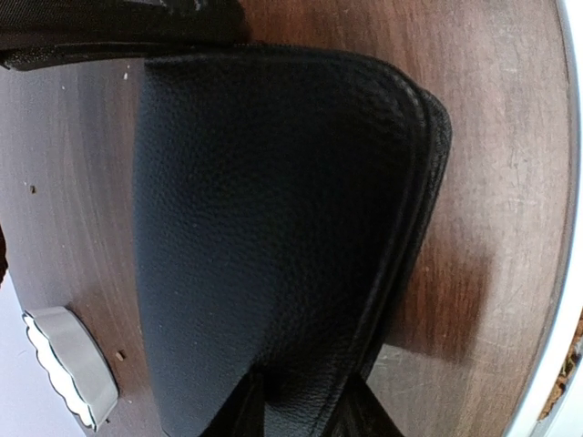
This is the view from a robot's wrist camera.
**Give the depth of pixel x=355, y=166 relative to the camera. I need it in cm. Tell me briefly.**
I'd estimate 6.7 centimeters.

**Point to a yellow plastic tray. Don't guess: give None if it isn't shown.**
None

